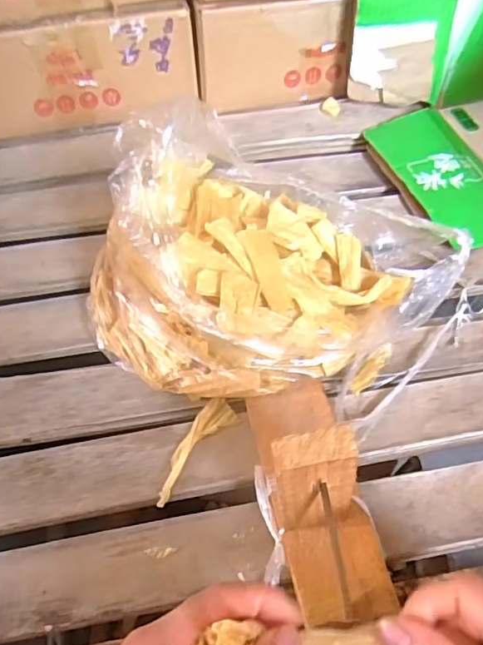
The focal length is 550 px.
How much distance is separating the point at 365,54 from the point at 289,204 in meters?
0.237

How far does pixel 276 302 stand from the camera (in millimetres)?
374

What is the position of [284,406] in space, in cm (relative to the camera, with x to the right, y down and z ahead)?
(3.2, 6.2, 39.2)

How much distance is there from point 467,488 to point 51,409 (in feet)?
1.059

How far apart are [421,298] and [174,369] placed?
0.186 metres

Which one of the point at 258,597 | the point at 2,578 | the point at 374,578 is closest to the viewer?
the point at 258,597

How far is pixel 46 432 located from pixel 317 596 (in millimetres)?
240

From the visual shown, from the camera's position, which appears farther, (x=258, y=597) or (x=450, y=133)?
(x=450, y=133)

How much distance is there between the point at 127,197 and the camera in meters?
0.324

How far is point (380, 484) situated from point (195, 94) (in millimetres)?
475

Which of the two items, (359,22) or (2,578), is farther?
(359,22)

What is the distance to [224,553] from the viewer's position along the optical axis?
0.356 m

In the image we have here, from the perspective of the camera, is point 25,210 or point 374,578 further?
point 25,210

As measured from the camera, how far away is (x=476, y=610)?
22.7 centimetres

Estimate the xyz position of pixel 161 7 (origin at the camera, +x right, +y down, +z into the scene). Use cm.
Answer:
(-7.6, -29.9, 58.8)

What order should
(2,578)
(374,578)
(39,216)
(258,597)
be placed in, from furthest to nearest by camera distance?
(39,216), (2,578), (374,578), (258,597)

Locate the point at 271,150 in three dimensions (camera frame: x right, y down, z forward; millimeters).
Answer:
(33, -182, 625)

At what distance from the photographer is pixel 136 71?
0.619 metres

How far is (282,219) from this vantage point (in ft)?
1.412

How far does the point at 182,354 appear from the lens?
1.353 feet

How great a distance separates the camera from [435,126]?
2.076 feet

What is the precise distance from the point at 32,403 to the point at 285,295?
0.221 m

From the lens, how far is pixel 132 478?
1.284 ft
